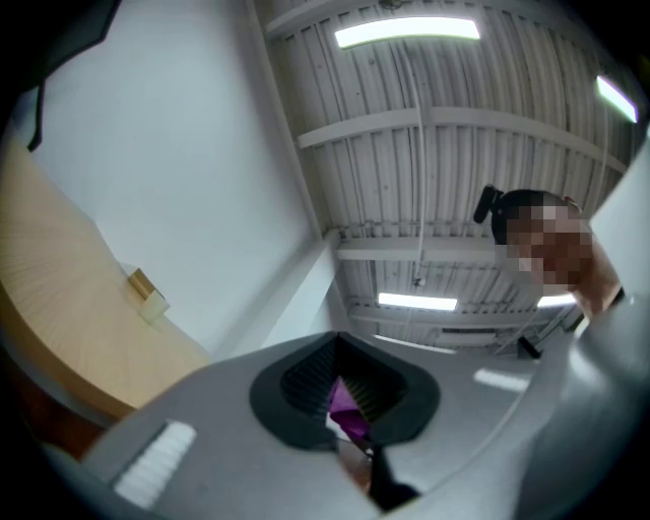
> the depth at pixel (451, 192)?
1.41 m.
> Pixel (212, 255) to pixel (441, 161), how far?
2.25 m.
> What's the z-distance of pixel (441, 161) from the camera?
1.27 m.
